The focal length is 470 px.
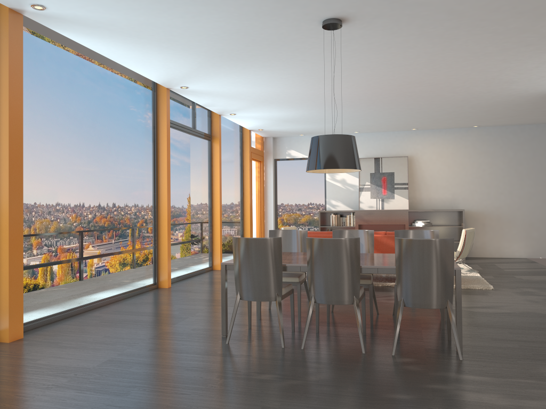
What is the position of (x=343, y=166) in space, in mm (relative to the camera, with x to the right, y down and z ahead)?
(685, -324, 4583)

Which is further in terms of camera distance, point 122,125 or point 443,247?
point 122,125

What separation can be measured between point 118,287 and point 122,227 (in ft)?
2.70

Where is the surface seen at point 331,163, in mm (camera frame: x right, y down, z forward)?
(567, -361, 4588)

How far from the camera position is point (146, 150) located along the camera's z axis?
283 inches

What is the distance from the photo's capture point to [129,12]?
4.59 meters

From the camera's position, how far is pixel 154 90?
7.43 metres

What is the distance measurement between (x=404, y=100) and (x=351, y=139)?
4.28 m

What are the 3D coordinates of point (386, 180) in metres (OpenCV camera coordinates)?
(2.83, -0.50, 11.76)

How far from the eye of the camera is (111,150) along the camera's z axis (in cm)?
634

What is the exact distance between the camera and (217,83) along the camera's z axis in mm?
7239

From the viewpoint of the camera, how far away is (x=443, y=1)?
14.5ft

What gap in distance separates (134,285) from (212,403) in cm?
418

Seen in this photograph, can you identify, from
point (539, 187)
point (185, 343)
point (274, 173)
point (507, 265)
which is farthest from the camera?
point (274, 173)

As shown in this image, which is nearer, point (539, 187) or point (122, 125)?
point (122, 125)

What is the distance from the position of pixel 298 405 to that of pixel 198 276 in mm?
5883

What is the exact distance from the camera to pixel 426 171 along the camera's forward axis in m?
11.7

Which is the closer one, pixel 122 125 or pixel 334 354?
pixel 334 354

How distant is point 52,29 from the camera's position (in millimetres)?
5005

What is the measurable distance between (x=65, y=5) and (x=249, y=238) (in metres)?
2.78

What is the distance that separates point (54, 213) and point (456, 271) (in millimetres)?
4211

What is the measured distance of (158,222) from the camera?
7442 mm

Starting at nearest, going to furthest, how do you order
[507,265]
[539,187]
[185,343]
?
[185,343] < [507,265] < [539,187]
